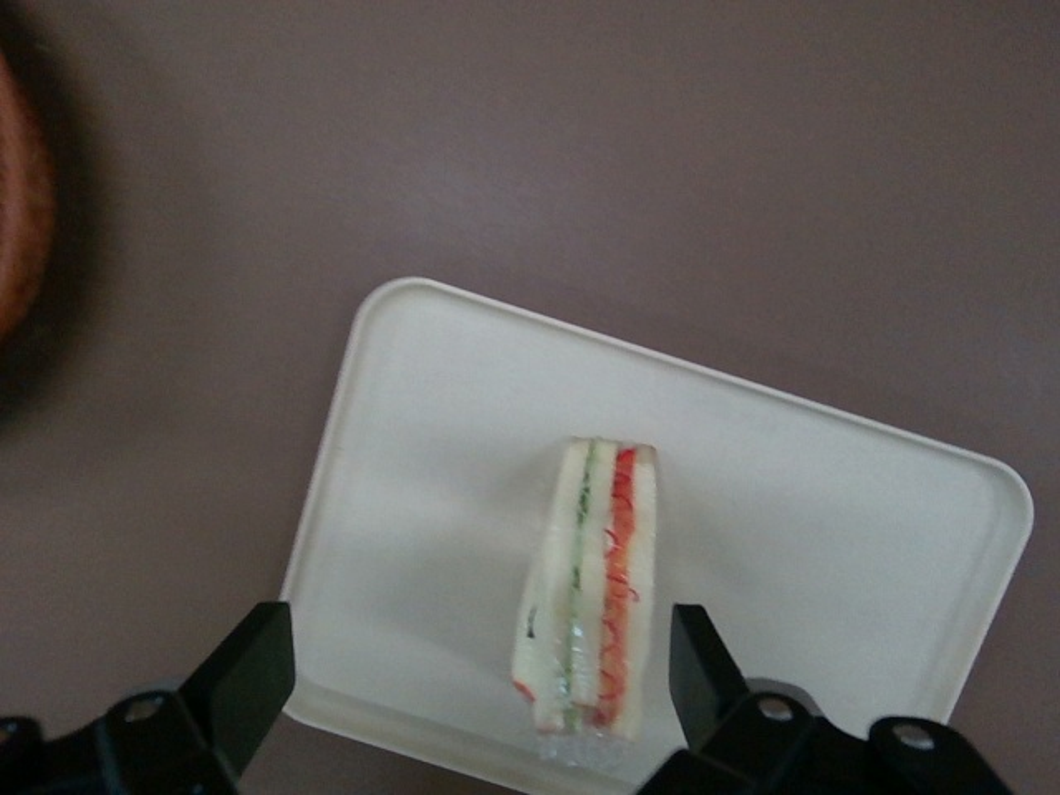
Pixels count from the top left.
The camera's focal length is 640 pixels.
Query: I need the length of the sandwich. Measure in m.
Result: 0.142 m.
Query: Which one is less deep in the scene, the sandwich or the beige tray?
Result: The sandwich.
Query: the sandwich how wide
Measure in m.
Result: 0.063 m.
